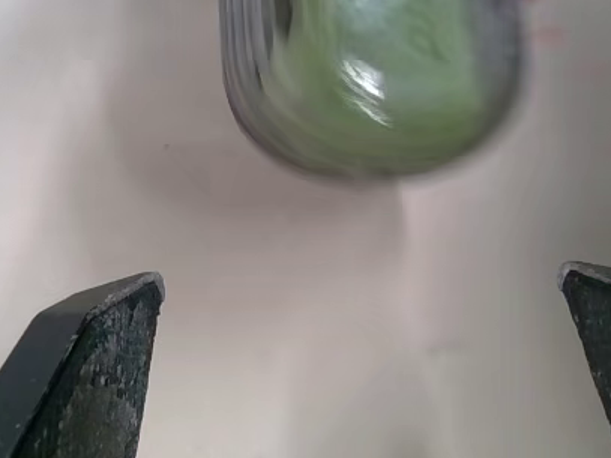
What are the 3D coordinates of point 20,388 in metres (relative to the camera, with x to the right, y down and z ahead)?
(-0.030, 0.017, 0.062)

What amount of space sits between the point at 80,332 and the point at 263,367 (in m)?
0.071

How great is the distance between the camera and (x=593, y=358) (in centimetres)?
9.1

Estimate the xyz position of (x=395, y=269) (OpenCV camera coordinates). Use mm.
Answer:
(23, 10, 150)

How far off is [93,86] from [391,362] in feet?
0.455

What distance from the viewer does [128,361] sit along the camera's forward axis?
84mm

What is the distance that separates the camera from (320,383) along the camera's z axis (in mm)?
136

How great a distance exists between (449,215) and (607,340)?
0.244 feet

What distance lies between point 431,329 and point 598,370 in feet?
0.176

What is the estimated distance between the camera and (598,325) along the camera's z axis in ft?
0.292

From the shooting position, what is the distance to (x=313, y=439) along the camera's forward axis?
0.129m

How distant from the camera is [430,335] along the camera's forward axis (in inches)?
5.53

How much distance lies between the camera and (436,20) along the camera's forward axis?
0.309ft

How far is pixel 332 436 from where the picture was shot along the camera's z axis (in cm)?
12.9

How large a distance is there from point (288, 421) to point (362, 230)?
0.053 metres

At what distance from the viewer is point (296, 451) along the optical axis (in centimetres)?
12.8

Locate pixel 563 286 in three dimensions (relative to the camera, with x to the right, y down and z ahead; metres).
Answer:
(0.044, 0.010, 0.100)
